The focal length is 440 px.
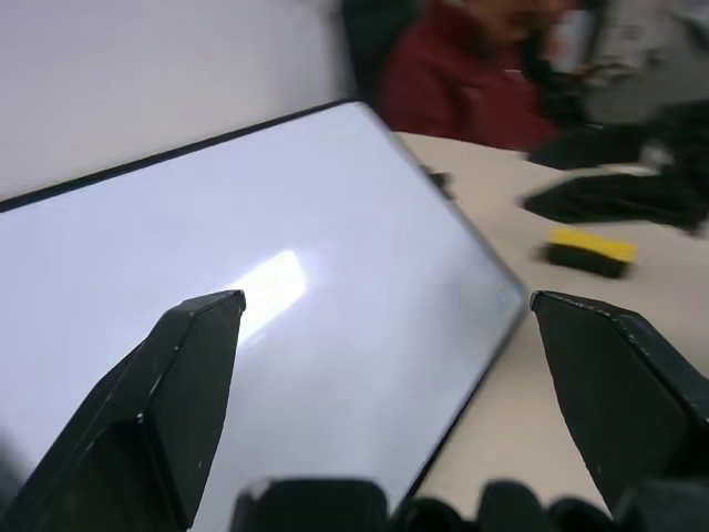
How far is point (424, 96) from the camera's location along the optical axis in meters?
0.913

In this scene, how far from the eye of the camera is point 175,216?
0.658 ft

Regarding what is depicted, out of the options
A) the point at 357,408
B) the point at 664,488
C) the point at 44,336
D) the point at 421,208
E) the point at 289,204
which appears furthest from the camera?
the point at 421,208

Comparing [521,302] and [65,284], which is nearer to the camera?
[65,284]

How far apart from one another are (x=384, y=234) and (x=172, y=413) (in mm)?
213

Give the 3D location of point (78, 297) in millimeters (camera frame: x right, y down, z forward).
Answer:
(-104, 11, 163)

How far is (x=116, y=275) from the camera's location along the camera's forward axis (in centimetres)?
17.5

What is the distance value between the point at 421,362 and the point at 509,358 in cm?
7.6

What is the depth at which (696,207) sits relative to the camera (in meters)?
0.215

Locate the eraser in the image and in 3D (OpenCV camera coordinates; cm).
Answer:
(592, 249), at (19.9, -1.6, 36.2)

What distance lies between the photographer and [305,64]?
768 mm

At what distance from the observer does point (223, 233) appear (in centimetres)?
20.9

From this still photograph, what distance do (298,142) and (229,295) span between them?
0.190 metres

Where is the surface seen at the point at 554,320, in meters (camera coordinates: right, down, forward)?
(0.044, 0.011, 0.097)

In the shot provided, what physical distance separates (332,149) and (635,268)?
278mm

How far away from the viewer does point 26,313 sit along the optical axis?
15.2cm

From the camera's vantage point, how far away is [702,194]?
213 millimetres

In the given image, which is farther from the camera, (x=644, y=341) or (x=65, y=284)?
(x=65, y=284)
